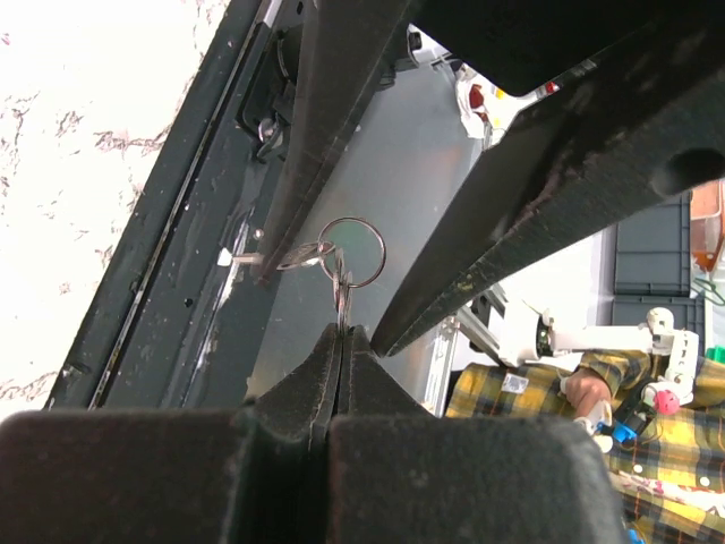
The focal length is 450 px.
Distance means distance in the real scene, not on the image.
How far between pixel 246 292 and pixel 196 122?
6.03 inches

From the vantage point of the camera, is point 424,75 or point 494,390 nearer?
point 424,75

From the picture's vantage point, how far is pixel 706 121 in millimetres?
62

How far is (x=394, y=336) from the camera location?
0.11 meters

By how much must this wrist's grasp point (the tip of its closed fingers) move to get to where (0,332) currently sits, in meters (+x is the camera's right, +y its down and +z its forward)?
(-0.210, 0.014, 0.111)

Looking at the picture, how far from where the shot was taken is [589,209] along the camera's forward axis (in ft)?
0.25

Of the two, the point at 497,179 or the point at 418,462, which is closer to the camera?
the point at 418,462

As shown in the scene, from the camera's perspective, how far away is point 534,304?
1.04 meters

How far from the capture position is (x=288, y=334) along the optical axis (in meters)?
0.46

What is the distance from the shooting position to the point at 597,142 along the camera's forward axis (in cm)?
7.3

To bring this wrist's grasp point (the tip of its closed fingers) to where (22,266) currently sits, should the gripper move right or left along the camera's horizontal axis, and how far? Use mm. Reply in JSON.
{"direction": "left", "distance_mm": 204}

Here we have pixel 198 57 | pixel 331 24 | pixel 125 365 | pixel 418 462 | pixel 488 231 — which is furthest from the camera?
pixel 198 57

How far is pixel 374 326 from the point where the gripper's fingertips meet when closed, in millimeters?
449

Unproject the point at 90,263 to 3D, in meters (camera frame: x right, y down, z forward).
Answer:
(-0.189, -0.010, 0.301)

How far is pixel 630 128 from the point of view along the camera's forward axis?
0.220 feet

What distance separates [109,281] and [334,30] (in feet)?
1.00

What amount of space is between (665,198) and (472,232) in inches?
1.47

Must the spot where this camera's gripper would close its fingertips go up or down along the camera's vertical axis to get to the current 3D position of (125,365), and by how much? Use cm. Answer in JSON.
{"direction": "down", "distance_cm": 4.6}

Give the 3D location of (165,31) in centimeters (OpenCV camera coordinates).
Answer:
(-15.6, -19.2, 34.2)

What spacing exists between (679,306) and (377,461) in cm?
218.2

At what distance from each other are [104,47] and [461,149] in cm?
63.9

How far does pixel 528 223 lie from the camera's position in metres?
0.08

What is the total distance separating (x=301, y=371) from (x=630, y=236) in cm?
226.5

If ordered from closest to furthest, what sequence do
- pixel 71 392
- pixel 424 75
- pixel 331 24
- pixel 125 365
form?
pixel 331 24 → pixel 71 392 → pixel 125 365 → pixel 424 75

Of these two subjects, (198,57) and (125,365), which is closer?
(125,365)

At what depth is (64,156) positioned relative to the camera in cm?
28.6

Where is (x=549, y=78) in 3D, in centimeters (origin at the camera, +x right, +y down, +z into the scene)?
(4.5, -4.9, 10.8)
